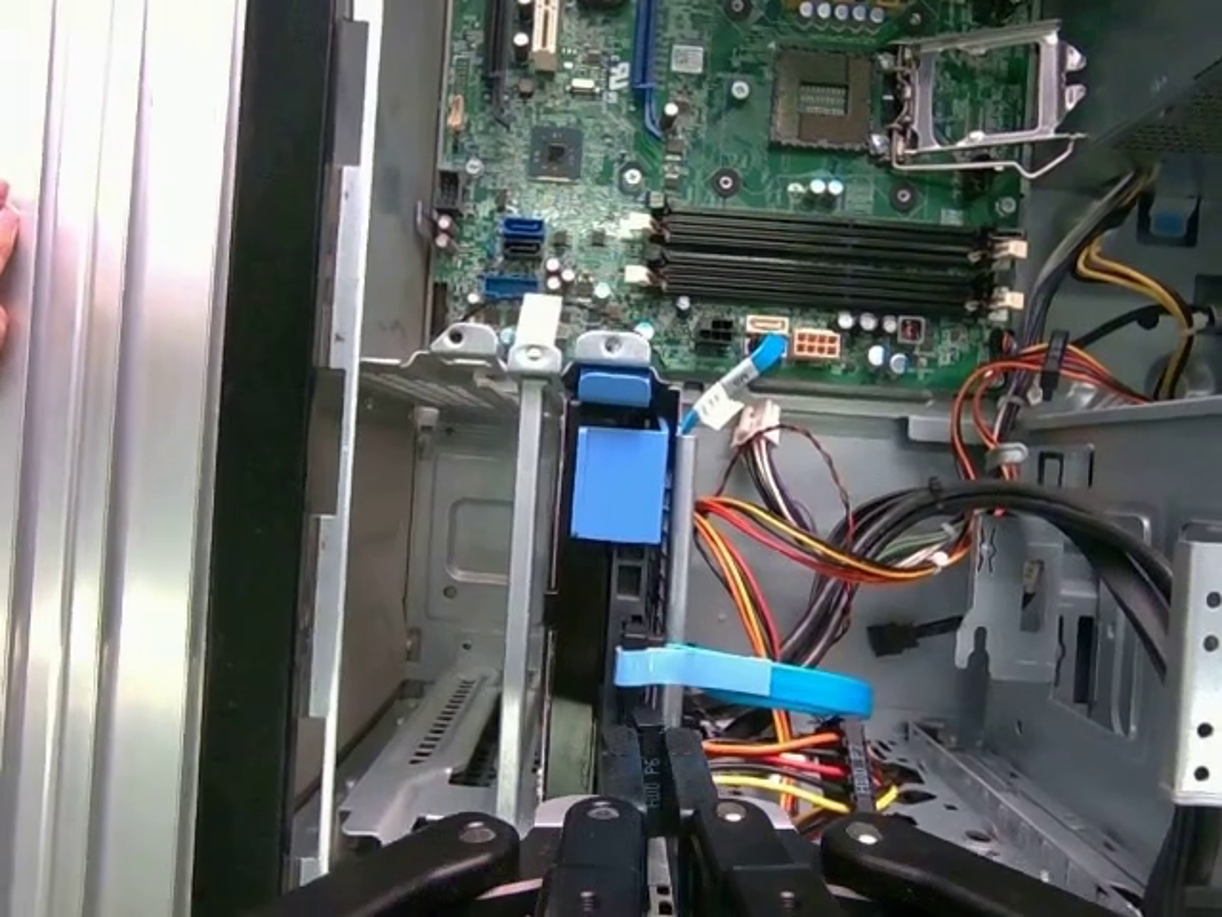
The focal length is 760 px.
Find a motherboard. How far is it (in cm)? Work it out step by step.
Pixel: (673, 167)
Edges: (439, 181), (1021, 197)
Span in the image = √((1021 - 439)² + (197 - 181)²) = 582 px
Actual span ≈ 24.2 cm
Depth = focal length × actual span / span in the image = 760 × 24.2 / 582 = 31.6 cm
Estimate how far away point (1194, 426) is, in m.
0.21
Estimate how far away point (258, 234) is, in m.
0.16
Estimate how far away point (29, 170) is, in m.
0.33
